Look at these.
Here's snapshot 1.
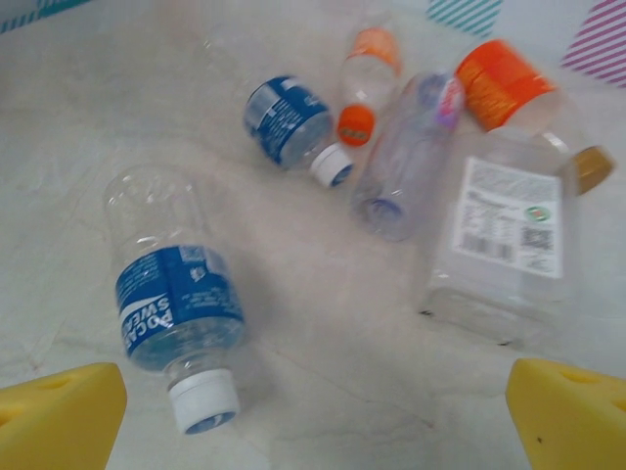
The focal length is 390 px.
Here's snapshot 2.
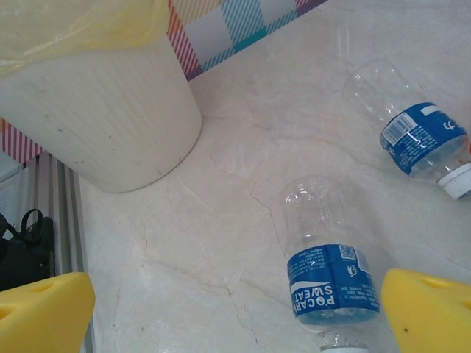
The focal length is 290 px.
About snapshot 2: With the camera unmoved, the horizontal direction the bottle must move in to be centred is left.
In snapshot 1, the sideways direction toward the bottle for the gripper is left.
